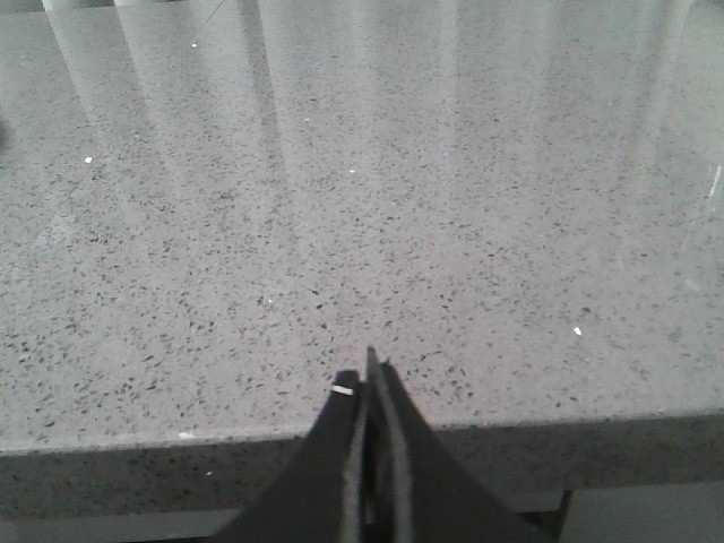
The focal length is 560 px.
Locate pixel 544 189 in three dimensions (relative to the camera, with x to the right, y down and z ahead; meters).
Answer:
(0.089, -0.033, 0.269)

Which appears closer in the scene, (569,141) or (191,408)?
(191,408)

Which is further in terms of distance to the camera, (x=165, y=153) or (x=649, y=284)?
(x=165, y=153)

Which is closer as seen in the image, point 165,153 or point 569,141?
point 569,141

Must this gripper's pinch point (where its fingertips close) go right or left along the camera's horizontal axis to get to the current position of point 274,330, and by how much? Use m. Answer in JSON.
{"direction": "left", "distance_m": 0.033}

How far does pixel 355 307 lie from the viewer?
209 millimetres

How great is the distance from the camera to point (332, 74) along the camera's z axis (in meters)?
0.426

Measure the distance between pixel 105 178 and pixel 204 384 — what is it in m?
0.173

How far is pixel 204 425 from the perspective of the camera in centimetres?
17.0

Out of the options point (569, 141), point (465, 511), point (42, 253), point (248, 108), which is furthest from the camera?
point (248, 108)

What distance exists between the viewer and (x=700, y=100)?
342 millimetres

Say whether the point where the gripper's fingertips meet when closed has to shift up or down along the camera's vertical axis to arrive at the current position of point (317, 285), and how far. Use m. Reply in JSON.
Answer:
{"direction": "up", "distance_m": 0.021}

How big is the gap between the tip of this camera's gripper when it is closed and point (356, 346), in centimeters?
7.6

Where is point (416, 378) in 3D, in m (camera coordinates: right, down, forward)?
(0.019, 0.039, 0.179)

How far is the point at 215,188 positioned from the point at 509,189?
14.9cm

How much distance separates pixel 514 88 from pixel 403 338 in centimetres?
24.8

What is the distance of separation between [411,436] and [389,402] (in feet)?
0.037

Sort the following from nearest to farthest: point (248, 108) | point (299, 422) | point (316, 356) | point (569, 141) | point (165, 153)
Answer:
1. point (299, 422)
2. point (316, 356)
3. point (569, 141)
4. point (165, 153)
5. point (248, 108)

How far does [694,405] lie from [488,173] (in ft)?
0.495

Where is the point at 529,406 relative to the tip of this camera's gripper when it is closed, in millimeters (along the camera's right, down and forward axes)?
(48, 12, 51)

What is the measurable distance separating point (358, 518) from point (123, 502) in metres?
0.141

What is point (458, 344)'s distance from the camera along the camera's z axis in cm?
19.0

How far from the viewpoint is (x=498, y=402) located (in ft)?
0.557

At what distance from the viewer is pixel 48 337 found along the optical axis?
0.206 m

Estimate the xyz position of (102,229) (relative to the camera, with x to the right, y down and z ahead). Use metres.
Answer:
(-0.120, -0.014, 0.264)

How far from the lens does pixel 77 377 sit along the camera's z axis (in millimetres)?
189

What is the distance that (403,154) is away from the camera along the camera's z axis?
0.308m
